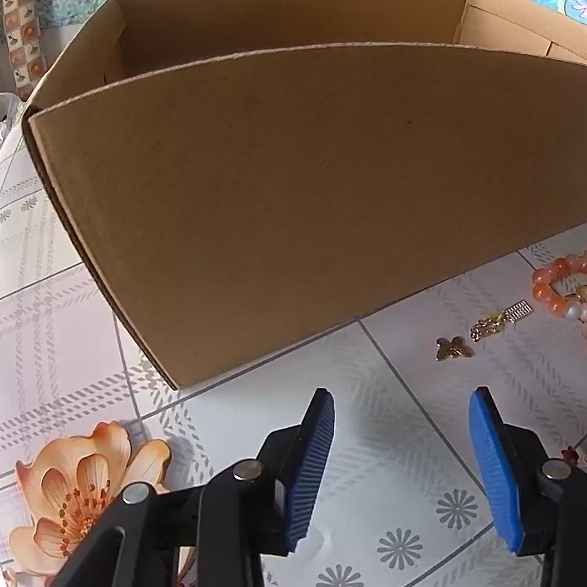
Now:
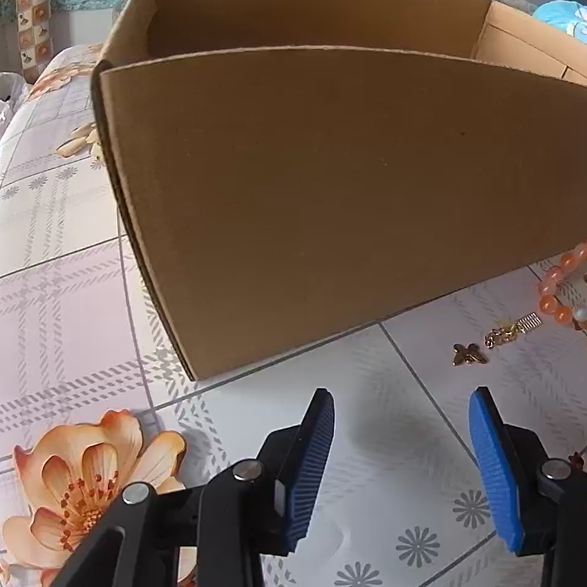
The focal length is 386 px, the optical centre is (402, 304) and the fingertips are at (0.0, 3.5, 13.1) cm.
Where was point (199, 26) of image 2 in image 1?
[172, 36]
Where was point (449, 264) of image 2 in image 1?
[424, 256]
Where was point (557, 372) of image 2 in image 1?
[549, 363]
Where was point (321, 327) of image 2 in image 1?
[296, 330]
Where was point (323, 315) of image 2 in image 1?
[294, 318]
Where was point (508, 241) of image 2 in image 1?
[488, 229]
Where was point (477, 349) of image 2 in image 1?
[462, 342]
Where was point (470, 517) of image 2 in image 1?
[454, 518]
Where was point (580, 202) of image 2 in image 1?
[571, 181]
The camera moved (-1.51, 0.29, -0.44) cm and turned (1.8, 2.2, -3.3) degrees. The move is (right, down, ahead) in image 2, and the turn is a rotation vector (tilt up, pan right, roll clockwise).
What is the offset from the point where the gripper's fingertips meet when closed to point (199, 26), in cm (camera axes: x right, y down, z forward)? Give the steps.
In image 1: (172, 36)
Lens distortion: too large to triangulate
Estimated depth ≈ 17.8 cm
Right of the camera ≈ -13.4 cm
Down from the camera ≈ -18.4 cm
From the fingertips = (right, down, depth) - fingertips = (-13.4, -18.4, 17.8) - (0.0, 3.5, 13.1) = (-13.4, -21.9, 4.7) cm
Between the fingers? no
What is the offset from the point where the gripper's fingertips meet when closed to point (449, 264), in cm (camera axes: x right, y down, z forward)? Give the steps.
In image 1: (424, 256)
Lens distortion: small
With the camera's turn undone = (424, 256) rotated by (-1.8, -2.2, 3.3) degrees = (411, 269)
Parallax in x = 411 - 449 = -38 px
Pixels from centre = 411 - 402 = 9 px
Depth = (focal length · move right - pixels from centre · move ahead) / parallax = (386 · (-1.51) - 9 · (-0.44)) / (-38) = (-582.86 - (-3.96)) / (-38) = -578.9 / (-38) = 15.2 cm
Right of the camera = (x - centre x) · depth / focal length = (449 - 402) · 15.2 / 386 = 1.9 cm
Down from the camera = (y - centre y) · depth / focal length = (264 - 304) · 15.2 / 386 = -1.6 cm
From the fingertips = (right, down, depth) - fingertips = (1.9, -1.6, 15.2) - (0.0, 3.5, 13.1) = (1.9, -5.1, 2.1) cm
Between the fingers? no
